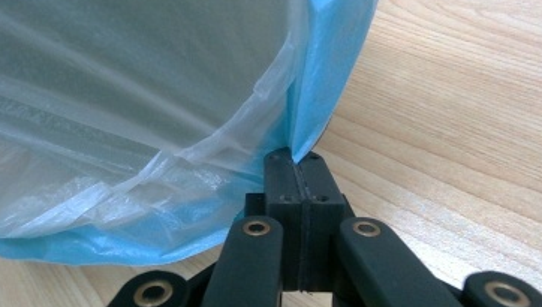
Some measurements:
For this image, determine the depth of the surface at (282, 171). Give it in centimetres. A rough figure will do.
10 cm, roughly.
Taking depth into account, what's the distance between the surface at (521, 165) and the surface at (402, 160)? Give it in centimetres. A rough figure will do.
That's roughly 4 cm.
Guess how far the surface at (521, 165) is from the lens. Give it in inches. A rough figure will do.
Depth: 5 in.
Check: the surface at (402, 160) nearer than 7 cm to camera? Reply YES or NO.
NO
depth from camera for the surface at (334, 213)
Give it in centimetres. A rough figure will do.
Looks like 8 cm.
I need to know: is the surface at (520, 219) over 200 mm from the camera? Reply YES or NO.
NO
